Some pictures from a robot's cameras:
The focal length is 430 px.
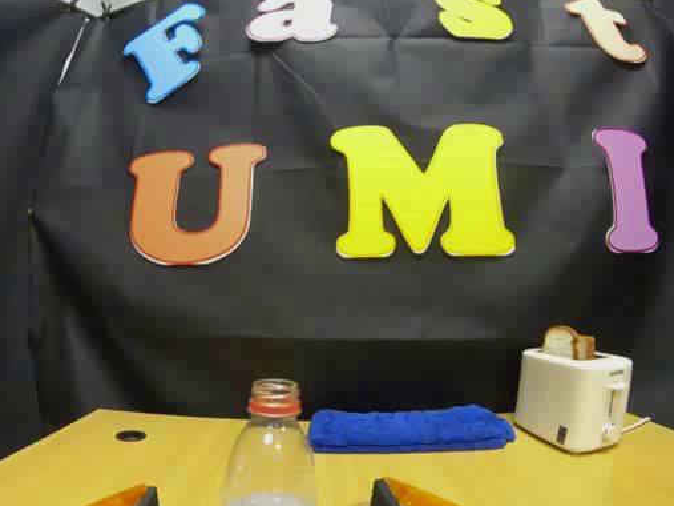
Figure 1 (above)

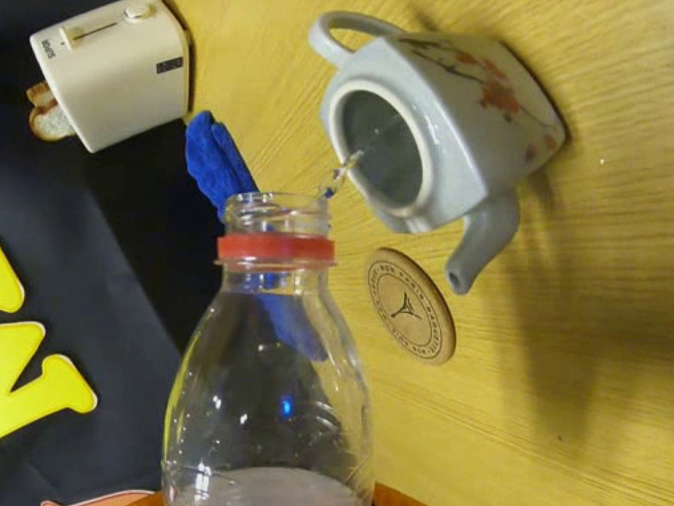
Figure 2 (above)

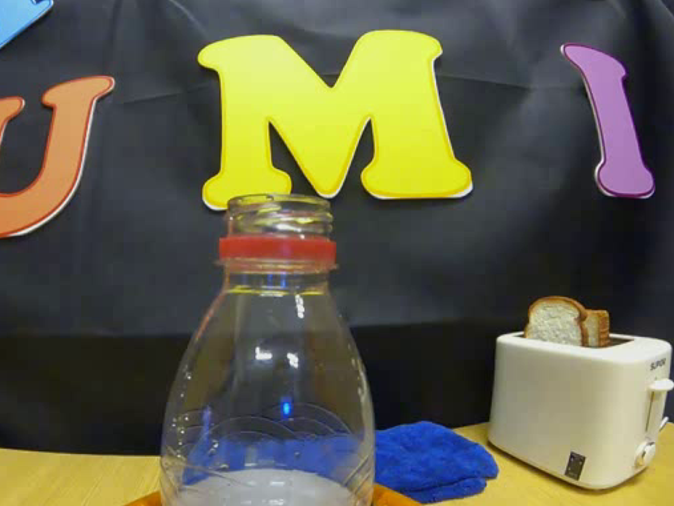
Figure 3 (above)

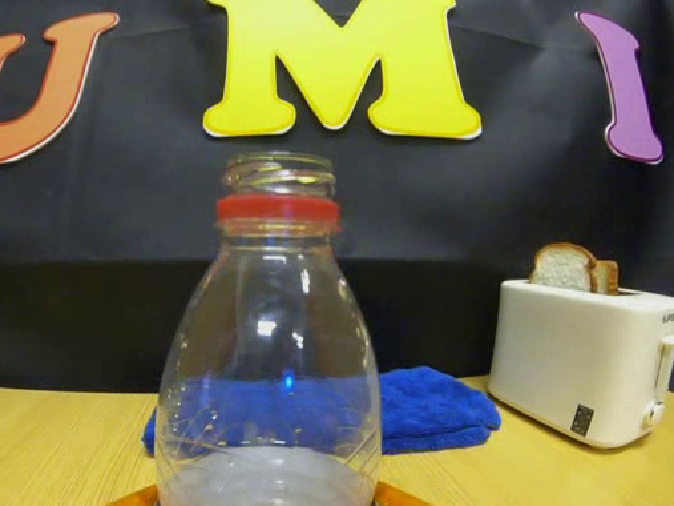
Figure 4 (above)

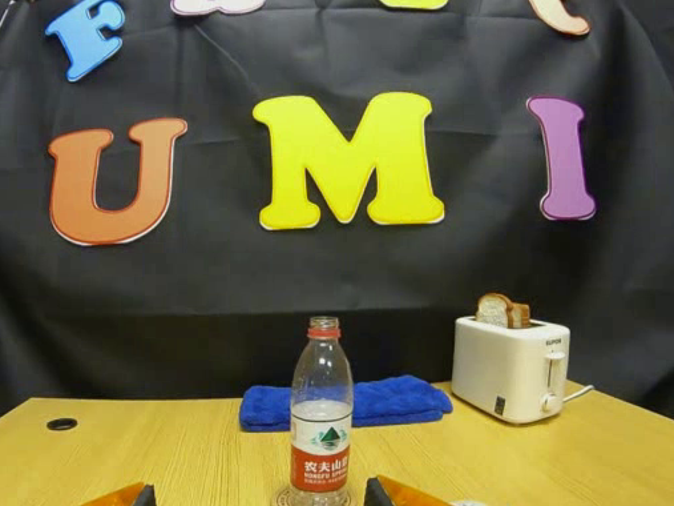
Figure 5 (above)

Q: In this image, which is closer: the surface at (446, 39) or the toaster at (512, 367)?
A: Closer: the toaster at (512, 367)
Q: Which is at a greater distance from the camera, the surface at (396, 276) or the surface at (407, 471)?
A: That would be the surface at (396, 276).
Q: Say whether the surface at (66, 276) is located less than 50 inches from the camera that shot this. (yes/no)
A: Yes
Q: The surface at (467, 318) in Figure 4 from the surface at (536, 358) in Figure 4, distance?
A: Roughly 4.5 inches.
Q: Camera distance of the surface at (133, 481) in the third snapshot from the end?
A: I'd estimate 13.5 inches.
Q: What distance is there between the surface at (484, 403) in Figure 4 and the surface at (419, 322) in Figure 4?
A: 5.3 inches
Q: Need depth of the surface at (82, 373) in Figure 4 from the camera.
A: Its depth is about 16.5 inches.
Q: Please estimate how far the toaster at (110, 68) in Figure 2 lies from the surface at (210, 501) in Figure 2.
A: I get 16.8 inches.
